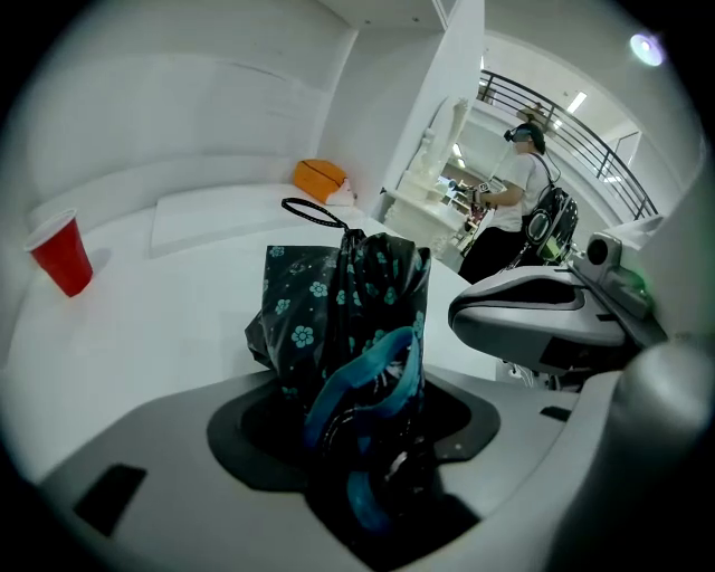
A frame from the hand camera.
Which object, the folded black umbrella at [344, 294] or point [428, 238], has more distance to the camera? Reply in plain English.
That's point [428, 238].
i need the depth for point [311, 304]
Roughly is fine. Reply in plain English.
About 0.08 metres.
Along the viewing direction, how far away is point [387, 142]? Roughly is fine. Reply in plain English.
It's 0.33 metres away.
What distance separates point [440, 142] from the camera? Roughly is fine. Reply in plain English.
It's roughly 0.84 metres from the lens.
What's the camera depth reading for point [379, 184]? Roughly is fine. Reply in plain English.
The camera is 0.39 metres from point [379, 184].
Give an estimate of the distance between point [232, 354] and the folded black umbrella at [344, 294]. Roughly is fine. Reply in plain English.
Roughly 0.12 metres.
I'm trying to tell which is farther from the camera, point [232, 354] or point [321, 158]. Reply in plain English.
Point [321, 158] is deeper.
